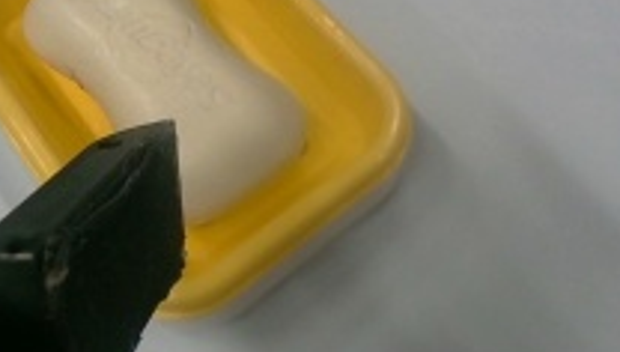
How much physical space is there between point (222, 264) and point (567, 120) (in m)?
0.130

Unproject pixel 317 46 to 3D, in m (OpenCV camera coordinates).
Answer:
(0.003, -0.040, 0.196)

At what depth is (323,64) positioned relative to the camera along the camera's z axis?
198 millimetres

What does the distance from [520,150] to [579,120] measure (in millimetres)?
25

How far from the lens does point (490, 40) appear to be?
0.231 meters

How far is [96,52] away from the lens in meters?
0.183

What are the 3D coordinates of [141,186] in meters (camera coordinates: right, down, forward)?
(-0.021, 0.001, 0.084)

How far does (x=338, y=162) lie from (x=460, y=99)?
5.4cm

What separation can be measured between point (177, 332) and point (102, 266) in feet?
0.408

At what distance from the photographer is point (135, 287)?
0.083 meters

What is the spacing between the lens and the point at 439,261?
0.657 feet

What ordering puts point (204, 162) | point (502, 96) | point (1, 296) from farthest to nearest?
1. point (502, 96)
2. point (204, 162)
3. point (1, 296)

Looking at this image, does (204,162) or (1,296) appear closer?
(1,296)

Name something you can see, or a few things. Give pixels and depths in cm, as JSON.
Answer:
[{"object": "soap", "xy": [159, 73], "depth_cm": 17.8}]

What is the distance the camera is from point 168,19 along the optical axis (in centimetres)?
18.5

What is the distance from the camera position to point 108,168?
82mm

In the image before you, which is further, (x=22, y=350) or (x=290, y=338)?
(x=290, y=338)

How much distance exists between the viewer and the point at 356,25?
234 millimetres
